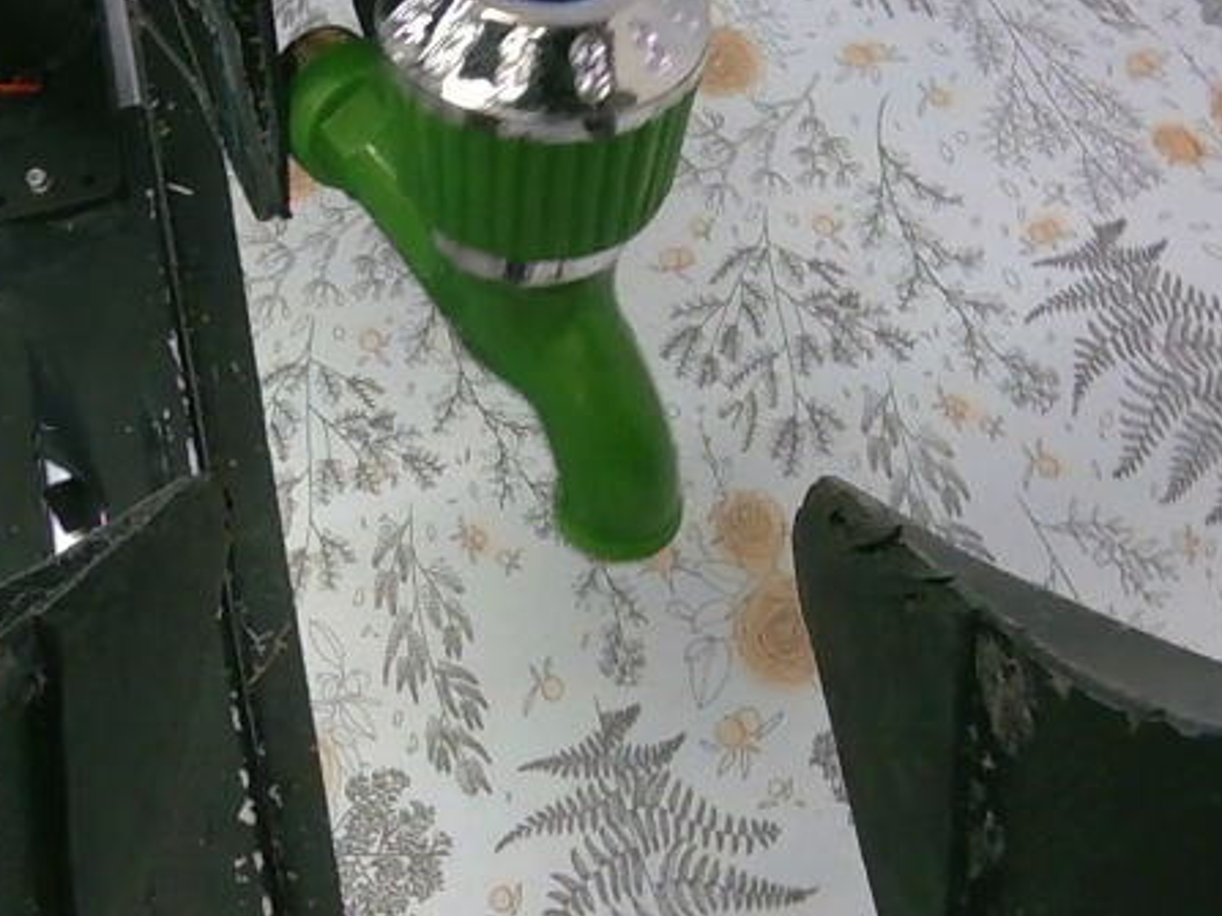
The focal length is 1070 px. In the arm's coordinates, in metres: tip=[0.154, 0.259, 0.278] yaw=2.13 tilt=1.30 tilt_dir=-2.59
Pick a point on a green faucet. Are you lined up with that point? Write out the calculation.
Green faucet: at (507, 127)
Going straight down, the gripper lands at: (516, 714)
Error right in the picture ≈ 0.001 m
Error up in the picture ≈ 0.026 m
Picture right, in the arm's axes = (cos(yaw), sin(yaw)) = (cos(2.13), sin(2.13)) = (-0.531, 0.848)
Picture up, in the arm's axes = (-sin(yaw), cos(yaw)) = (-0.848, -0.531)
Move = error right · picture right + error up · picture up = 0.001 · (-0.531, 0.848) + 0.026 · (-0.848, -0.531) = (-0.023, -0.013) m
New position = tip + move = (0.154, 0.259) + (-0.023, -0.013) = (0.131, 0.246) m
Distance to move = √((-0.023)² + (-0.013)²) = 0.026 m
Lined up (within 0.02 m)? 0.026 ≥ 0.02, so no
